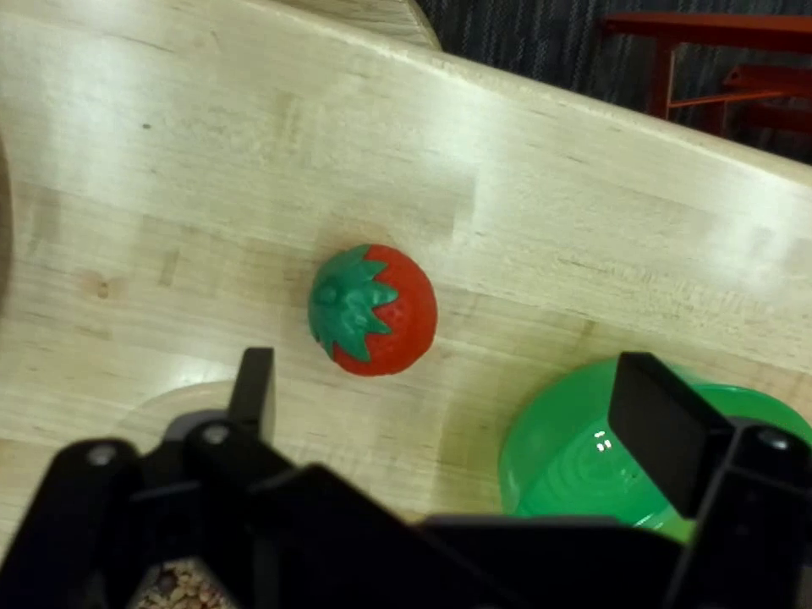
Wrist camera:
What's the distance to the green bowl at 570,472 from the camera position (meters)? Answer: 0.265 m
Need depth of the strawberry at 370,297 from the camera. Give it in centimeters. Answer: 19.1 cm
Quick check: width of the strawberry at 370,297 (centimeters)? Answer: 4.1 cm
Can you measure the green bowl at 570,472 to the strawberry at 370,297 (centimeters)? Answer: 13.8 cm
